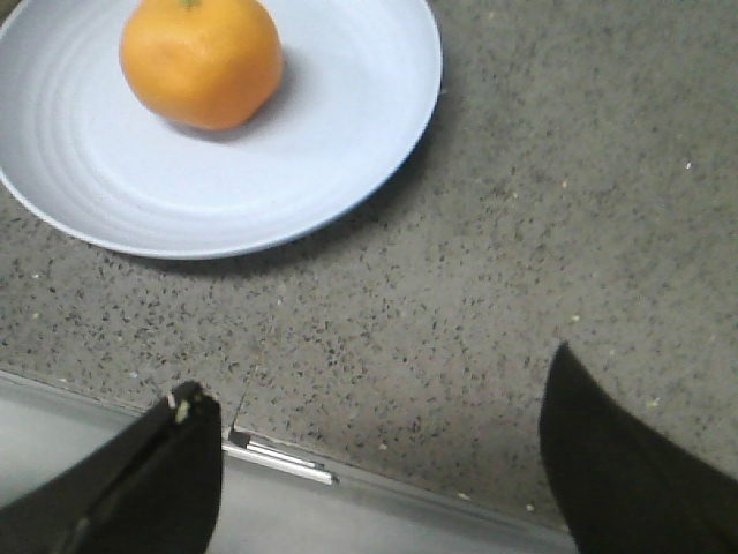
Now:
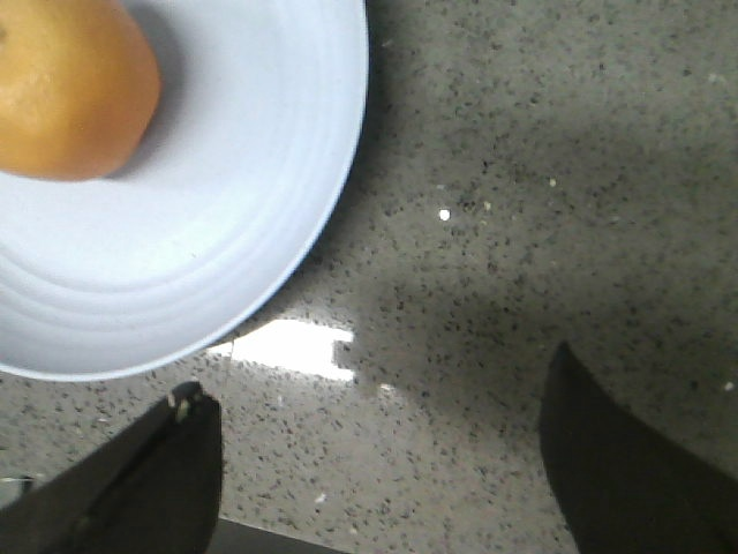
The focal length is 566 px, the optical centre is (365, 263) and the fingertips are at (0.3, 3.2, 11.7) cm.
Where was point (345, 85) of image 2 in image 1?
[417, 100]
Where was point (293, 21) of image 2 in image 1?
[379, 63]
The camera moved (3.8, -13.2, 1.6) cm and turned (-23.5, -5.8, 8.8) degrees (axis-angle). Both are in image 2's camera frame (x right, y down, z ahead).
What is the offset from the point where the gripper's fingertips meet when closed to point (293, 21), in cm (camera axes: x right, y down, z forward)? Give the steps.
Match in image 1: (379, 63)
Lens distortion: small
Corrected for the turn = (379, 63) rotated by (23.5, 5.8, -8.8) degrees = (388, -270)
Parallax in y = -270 - 21 = -291 px
Pixels from centre = -270 - 263 = -533 px
Depth = (focal length * move down - pixels from centre * move ahead) / parallax = (566 * (-13.2) - (-533) * 1.6) / (-291) = (-7471.2 - (-852.8)) / (-291) = -6618.4 / (-291) = 22.7 cm
Right of the camera = (x - centre x) * depth / focal length = (293 - 365) * 22.7 / 566 = -2.9 cm
Down from the camera = (y - centre y) * depth / focal length = (21 - 263) * 22.7 / 566 = -9.7 cm
From the fingertips = (right, down, depth) - fingertips = (-2.9, -9.7, 22.7) - (0.3, 3.2, 11.7) = (-3.2, -12.9, 11.0) cm
Would closing now pinch that exact spot? no
